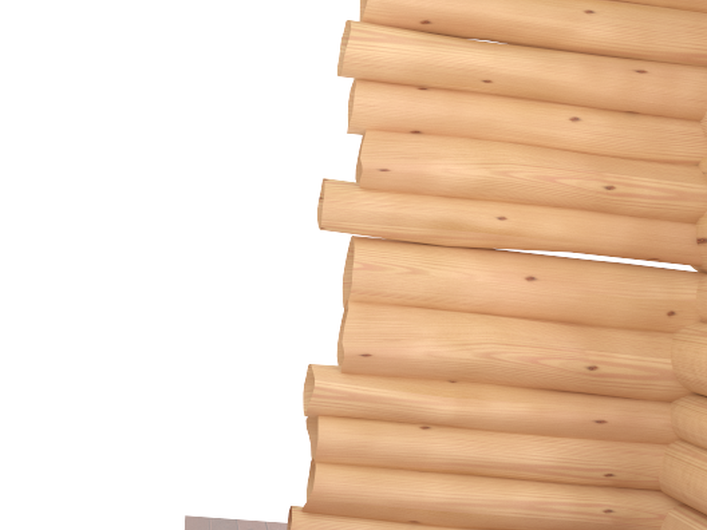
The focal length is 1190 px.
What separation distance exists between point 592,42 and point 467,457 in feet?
8.97

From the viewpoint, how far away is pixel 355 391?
7388 mm

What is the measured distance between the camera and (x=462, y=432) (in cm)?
754

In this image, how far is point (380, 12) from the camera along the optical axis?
7.35m

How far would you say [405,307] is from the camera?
752 centimetres

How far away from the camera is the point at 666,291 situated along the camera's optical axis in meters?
7.67

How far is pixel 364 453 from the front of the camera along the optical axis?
24.4 ft

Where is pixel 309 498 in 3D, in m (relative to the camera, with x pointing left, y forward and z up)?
(0.27, 7.35, -1.45)

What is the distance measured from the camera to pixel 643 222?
768cm

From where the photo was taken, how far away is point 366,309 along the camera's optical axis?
7.44 m

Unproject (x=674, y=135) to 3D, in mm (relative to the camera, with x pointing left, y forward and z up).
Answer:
(-2058, 7642, 828)

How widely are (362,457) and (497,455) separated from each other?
864 millimetres

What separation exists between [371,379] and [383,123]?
160 cm

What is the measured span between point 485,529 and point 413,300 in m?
1.55

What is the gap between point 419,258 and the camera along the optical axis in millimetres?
7504

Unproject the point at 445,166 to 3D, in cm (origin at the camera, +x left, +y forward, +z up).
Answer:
(-57, 740, 61)

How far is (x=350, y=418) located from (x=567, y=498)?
148cm

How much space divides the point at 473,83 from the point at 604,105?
0.85m
